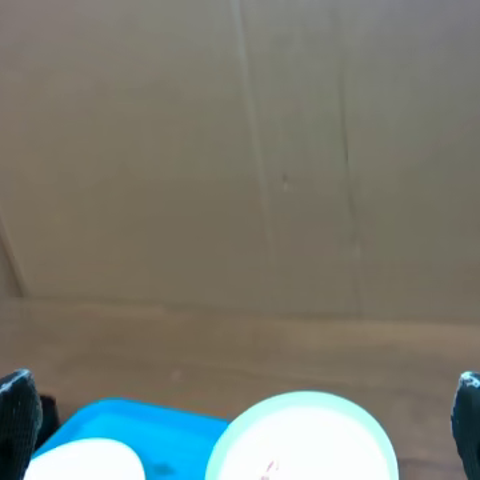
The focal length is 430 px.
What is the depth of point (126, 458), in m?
0.492
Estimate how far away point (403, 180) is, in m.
0.615
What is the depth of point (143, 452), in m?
0.517
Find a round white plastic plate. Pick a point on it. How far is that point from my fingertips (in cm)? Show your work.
Where the fingertips would meet: at (243, 397), depth ≈ 9.5 cm
Round white plastic plate: at (306, 438), depth ≈ 47.3 cm
Ahead = object depth - fingertip depth = 47.3 - 9.5 = 37.8 cm
Right of the fingertips ≈ 6.8 cm
Down from the fingertips ≈ 18.4 cm
Total distance = √(ahead² + right² + down²) = √(37.8² + 6.8² + 18.4²) = 42.6 cm
